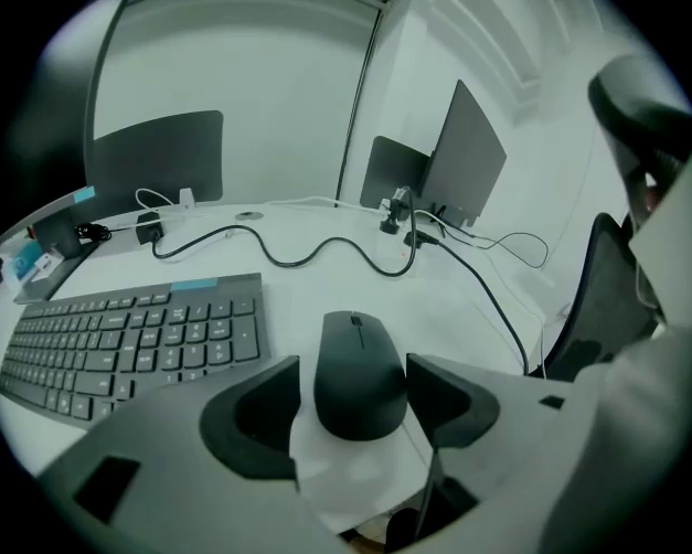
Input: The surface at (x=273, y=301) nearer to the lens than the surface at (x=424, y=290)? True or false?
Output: true
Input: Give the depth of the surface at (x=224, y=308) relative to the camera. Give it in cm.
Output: 11.8 centimetres
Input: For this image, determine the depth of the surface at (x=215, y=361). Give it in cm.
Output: 8.8 centimetres
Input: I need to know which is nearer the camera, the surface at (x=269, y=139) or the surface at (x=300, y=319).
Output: the surface at (x=300, y=319)
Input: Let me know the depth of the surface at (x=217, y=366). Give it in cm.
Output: 8.7 centimetres
